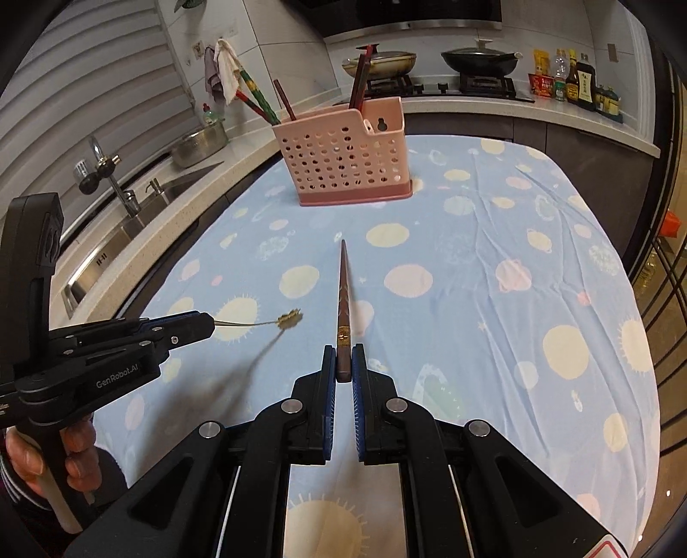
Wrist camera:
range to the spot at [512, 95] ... 61.9cm
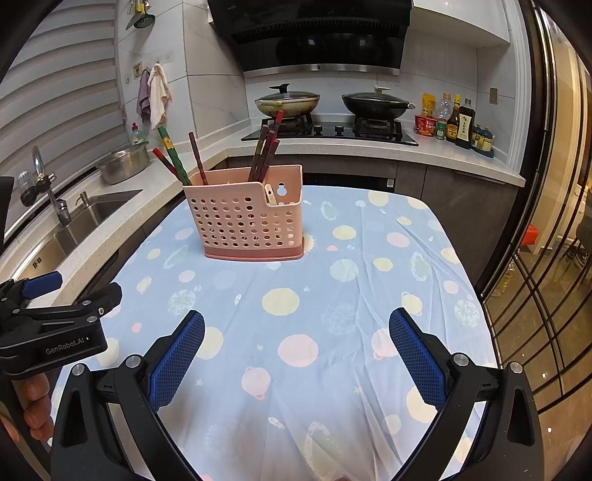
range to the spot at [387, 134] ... 86.5cm
